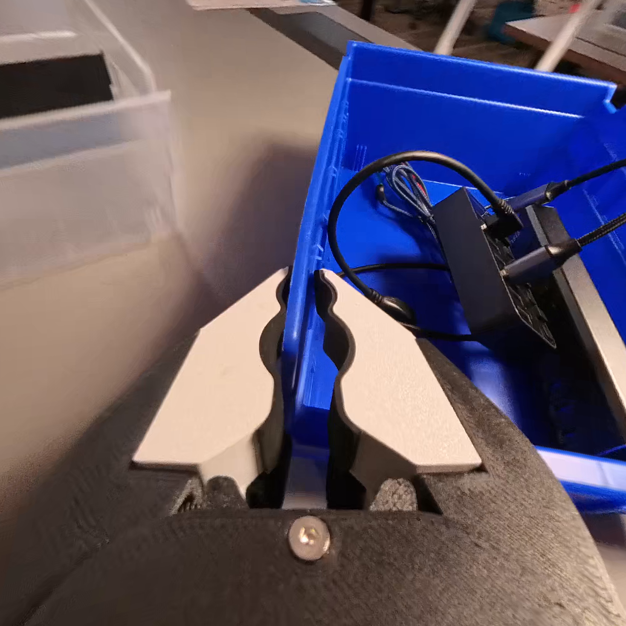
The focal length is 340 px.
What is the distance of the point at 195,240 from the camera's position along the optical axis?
0.873 ft

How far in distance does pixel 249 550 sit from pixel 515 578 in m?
0.037

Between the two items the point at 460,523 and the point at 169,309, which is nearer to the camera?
the point at 460,523

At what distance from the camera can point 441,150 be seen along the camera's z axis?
31.3 cm

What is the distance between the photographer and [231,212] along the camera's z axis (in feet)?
0.947

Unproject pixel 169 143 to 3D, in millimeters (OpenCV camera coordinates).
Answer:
(-91, -107, 210)

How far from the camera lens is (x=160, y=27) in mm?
507

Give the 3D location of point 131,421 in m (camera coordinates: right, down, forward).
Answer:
(-0.038, 0.022, 0.072)

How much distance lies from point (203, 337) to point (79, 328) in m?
0.166

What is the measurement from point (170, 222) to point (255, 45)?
1.369 feet

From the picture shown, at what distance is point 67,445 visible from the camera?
0.176 metres

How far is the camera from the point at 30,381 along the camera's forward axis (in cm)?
19.1

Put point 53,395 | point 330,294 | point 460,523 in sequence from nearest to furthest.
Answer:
point 460,523 → point 330,294 → point 53,395

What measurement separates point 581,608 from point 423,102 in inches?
12.79

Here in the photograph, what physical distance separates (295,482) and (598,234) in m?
0.200

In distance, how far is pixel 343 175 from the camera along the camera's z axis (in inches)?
12.43

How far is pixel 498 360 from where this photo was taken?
0.222 m

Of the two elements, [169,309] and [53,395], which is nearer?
[53,395]

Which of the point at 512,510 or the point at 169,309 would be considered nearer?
the point at 512,510

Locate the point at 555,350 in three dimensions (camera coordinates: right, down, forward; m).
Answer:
(0.132, 0.019, 0.190)

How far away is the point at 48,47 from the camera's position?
34.3 cm

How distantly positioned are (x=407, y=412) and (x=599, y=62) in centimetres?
171.0

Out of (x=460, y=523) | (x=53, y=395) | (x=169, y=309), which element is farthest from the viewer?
(x=169, y=309)
